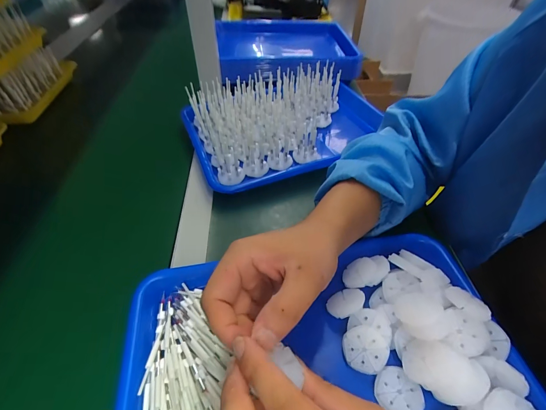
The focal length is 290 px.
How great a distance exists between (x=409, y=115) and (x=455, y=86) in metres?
0.056

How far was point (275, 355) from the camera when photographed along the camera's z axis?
0.194 m

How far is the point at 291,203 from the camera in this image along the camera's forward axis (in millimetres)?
413

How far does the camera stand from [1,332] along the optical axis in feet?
1.951

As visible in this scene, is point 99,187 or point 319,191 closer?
point 319,191

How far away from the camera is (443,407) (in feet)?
0.770

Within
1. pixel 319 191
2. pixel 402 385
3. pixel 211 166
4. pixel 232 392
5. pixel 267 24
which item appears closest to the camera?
pixel 232 392

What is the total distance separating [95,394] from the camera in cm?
65.3

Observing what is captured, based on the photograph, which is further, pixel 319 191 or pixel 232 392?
pixel 319 191

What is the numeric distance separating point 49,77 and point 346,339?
74.3 cm

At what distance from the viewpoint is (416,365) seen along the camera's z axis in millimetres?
236

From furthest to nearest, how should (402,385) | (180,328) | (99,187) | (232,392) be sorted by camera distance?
1. (99,187)
2. (180,328)
3. (402,385)
4. (232,392)

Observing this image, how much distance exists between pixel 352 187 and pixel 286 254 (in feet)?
0.403

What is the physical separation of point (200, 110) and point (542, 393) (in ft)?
1.698

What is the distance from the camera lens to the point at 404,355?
0.835 feet

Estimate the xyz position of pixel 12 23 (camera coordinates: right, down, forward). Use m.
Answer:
(-0.479, -0.334, 0.541)

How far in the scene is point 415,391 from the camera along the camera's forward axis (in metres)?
0.245

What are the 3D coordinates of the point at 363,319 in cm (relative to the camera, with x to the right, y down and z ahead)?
(8.6, 10.8, 27.7)

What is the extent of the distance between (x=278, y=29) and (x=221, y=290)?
735 millimetres

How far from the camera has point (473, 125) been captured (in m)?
0.292

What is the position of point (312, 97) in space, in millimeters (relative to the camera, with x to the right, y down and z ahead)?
(74, -201, 551)

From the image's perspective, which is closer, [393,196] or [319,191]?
[393,196]

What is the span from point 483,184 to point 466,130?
0.188ft
